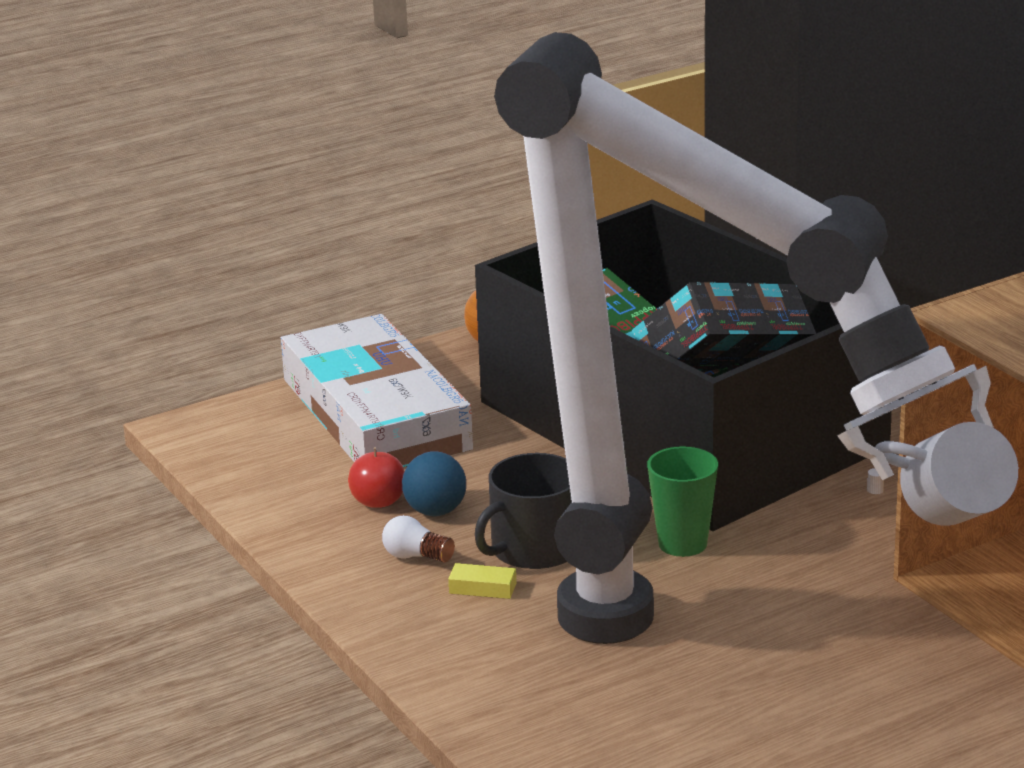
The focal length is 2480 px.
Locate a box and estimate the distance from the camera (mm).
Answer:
(726, 323), 2538 mm

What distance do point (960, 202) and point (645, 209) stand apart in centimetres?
36.9

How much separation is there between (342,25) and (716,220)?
2.283 m

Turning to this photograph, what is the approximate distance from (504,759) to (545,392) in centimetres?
58.7

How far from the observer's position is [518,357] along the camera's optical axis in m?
2.699

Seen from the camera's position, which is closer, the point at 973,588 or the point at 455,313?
the point at 973,588

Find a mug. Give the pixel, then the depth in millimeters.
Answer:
(955, 472), 2123 millimeters

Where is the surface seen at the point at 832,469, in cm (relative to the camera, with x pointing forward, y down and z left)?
(261.2, 9.0, -33.7)

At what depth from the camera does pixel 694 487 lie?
243.4 cm

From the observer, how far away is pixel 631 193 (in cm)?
478.8

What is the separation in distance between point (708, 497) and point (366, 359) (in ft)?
1.623

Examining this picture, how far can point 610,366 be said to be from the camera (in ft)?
7.387

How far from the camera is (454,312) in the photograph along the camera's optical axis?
4.670 meters

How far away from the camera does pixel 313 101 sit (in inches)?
223.30

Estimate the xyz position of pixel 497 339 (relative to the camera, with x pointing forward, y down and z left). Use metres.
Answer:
(2.720, -0.049, 0.016)

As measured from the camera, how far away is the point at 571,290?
7.228 feet

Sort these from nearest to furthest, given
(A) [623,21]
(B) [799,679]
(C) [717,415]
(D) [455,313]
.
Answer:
(B) [799,679]
(C) [717,415]
(D) [455,313]
(A) [623,21]

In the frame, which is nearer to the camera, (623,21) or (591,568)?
(591,568)

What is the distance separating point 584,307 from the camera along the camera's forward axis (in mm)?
2211
